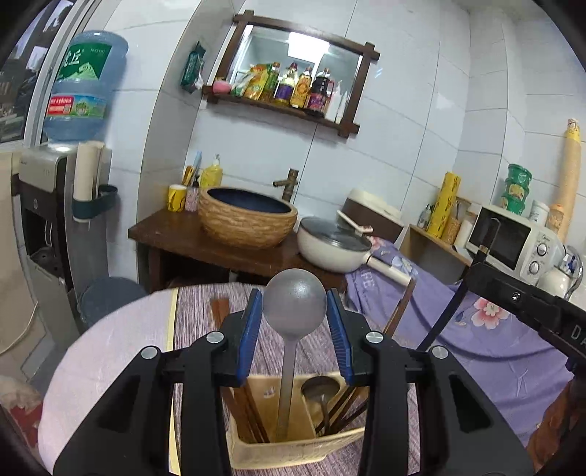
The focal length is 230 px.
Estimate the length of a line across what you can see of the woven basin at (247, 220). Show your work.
Real size ≈ 35.0 cm
Edge pixels: (196, 208), (292, 230)
Size in pixels = √((292 − 196)² + (230 − 208)²) = 98 px
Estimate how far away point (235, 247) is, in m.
0.759
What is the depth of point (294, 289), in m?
0.124
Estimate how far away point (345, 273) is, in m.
0.796
